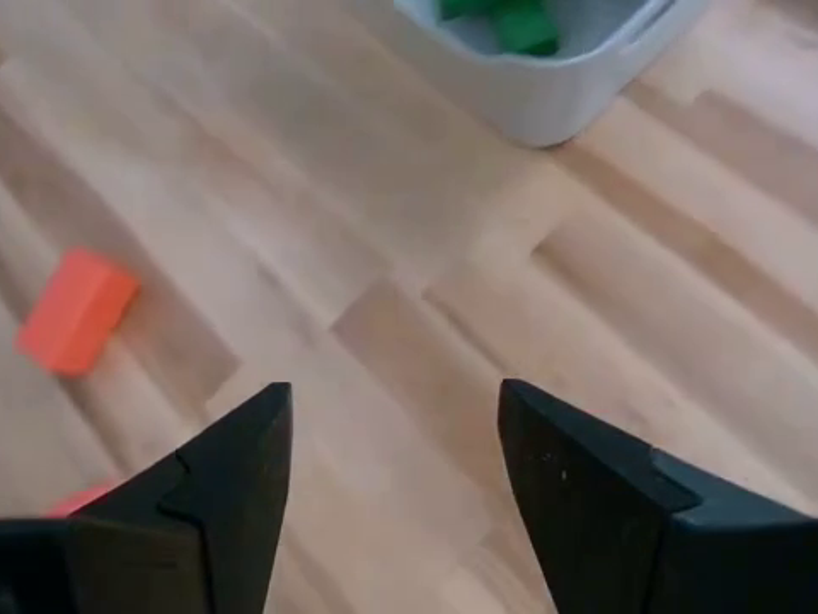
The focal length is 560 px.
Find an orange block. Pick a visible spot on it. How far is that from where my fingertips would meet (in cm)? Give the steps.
Where the fingertips would meet: pixel (404, 402), depth ≈ 10.9 cm
Orange block: pixel (91, 289), depth ≈ 28.2 cm
Forward = object depth − fingertip depth = 28.2 − 10.9 = 17.3 cm
Right of the fingertips ≈ -14.3 cm
Down from the fingertips ≈ -2.8 cm
Straight-line distance = √(forward² + right² + down²) = √(17.3² + (-14.3)² + (-2.8)²) = 22.6 cm
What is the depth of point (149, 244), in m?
0.314
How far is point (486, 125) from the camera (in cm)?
27.9
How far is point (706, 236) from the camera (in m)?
0.245
